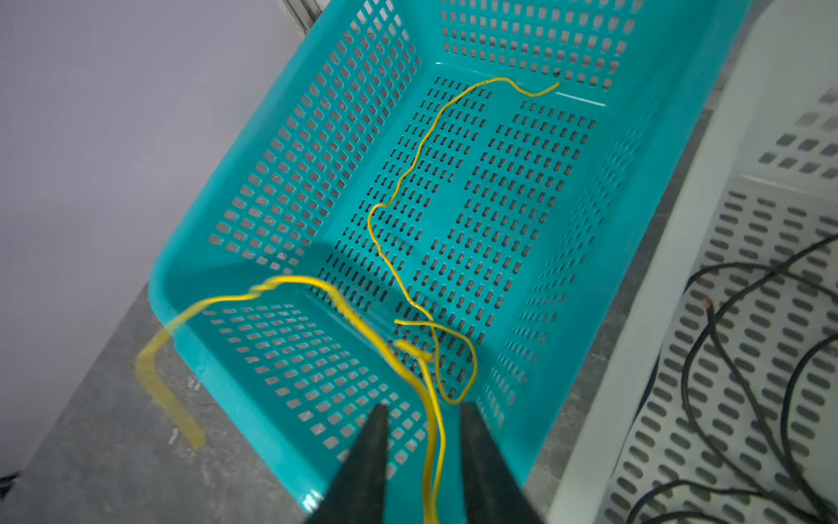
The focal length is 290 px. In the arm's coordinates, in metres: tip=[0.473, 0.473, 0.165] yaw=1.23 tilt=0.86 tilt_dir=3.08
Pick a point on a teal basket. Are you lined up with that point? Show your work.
Teal basket: at (251, 149)
Spot straight below the gripper: (420, 419)
Error right in the image: about -0.148 m
Error up in the image: about 0.161 m
Image right, in the arm's axes = (cos(yaw), sin(yaw)) = (cos(1.23), sin(1.23)) = (0.334, 0.942)
Image up, in the arm's axes = (-sin(yaw), cos(yaw)) = (-0.942, 0.334)
Move = error right * image right + error up * image up = -0.148 * (0.334, 0.942) + 0.161 * (-0.942, 0.334) = (-0.201, -0.086) m
New position = tip + move = (0.473, 0.473) + (-0.201, -0.086) = (0.272, 0.387) m
Distance to move = sqrt((-0.201)^2 + (-0.086)^2) = 0.219 m
Lined up (within 0.02 m)? 0.219 >= 0.02, so no
